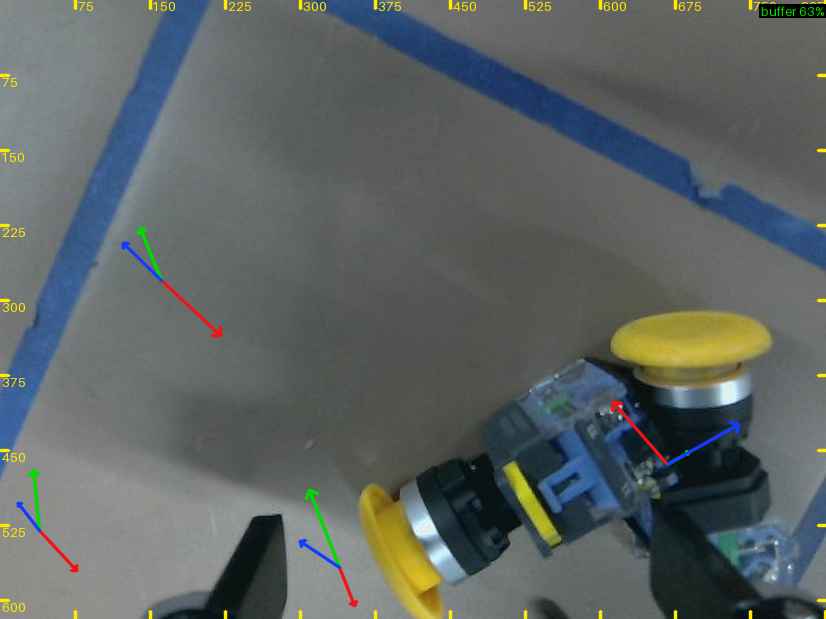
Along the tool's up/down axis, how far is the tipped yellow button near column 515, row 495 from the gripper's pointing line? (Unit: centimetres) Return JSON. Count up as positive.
{"up_cm": 1.3}
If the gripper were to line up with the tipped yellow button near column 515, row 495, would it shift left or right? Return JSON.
{"result": "right"}
